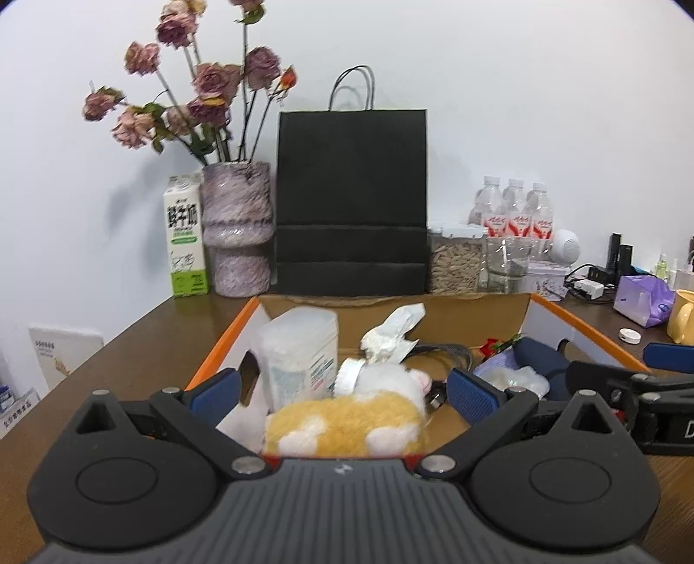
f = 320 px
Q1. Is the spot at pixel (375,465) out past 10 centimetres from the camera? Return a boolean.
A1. False

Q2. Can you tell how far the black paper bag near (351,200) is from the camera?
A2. Approx. 51.9 centimetres.

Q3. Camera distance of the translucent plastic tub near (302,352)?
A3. Approx. 22.6 centimetres.

